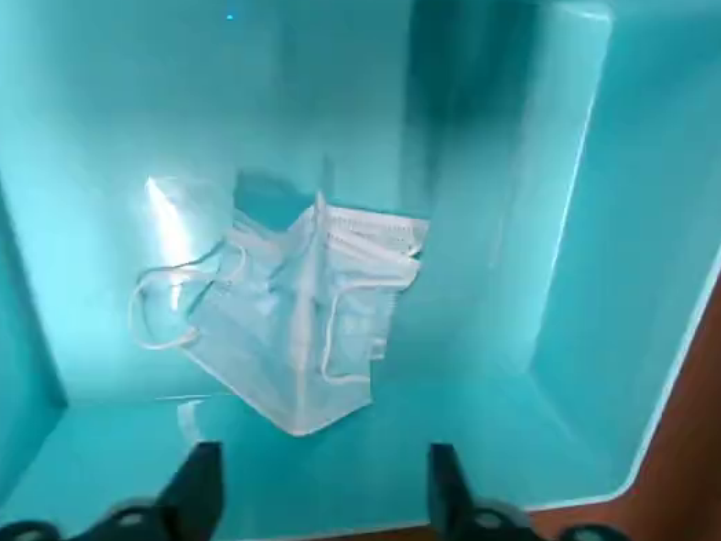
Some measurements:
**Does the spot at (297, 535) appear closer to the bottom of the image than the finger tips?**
Yes.

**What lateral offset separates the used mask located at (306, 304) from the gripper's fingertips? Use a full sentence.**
The left/right displacement of the used mask located at (306, 304) relative to the tool tip is 0.017 metres left.

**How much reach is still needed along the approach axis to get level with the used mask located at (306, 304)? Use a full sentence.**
Along where the gripper points, the separation between its tips and the used mask located at (306, 304) is 0.104 metres.

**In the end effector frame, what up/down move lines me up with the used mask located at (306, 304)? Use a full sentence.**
In end-effector coordinates, the vertical delta from the gripper's pointing axis to the used mask located at (306, 304) is 0.032 metres up.

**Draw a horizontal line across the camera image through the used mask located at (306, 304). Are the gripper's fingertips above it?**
No.

